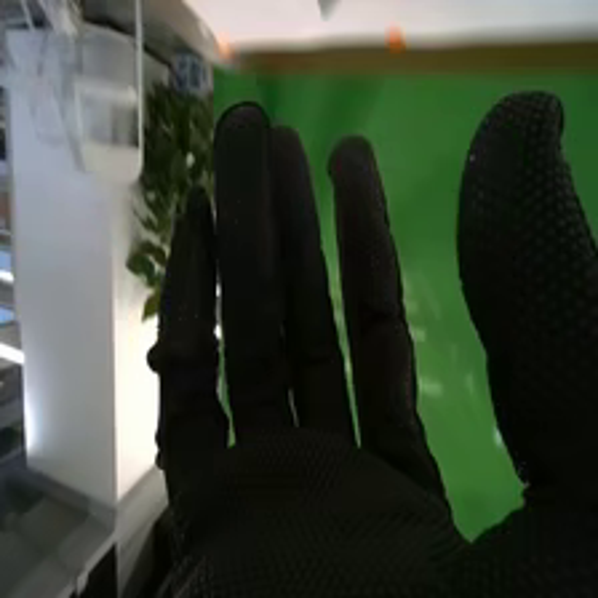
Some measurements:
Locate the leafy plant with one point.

(172, 161)

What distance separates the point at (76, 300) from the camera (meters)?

I'd say 2.63 m.

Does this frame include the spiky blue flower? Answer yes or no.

No.

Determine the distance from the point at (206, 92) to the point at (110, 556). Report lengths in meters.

I'd say 2.52 m.

